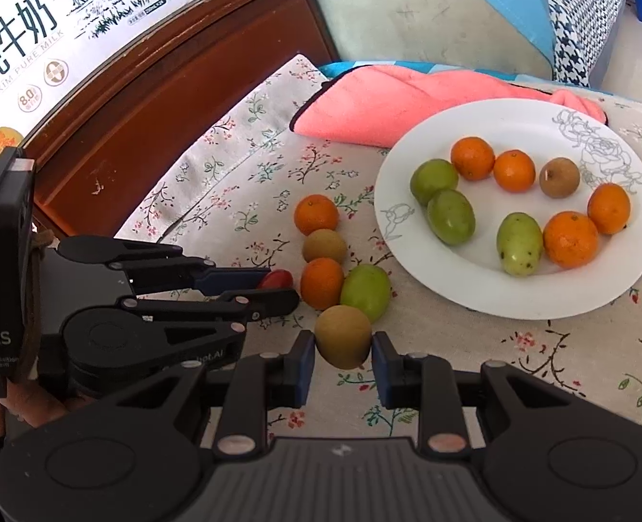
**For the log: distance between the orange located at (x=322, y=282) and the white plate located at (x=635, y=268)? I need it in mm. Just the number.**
189

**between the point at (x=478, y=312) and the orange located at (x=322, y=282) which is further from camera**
orange located at (x=322, y=282)

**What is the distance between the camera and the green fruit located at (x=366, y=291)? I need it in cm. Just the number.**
20

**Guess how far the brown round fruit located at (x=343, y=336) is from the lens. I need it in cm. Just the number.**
14

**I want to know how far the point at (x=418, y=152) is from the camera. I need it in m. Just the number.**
0.26

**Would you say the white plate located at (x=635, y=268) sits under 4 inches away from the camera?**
No

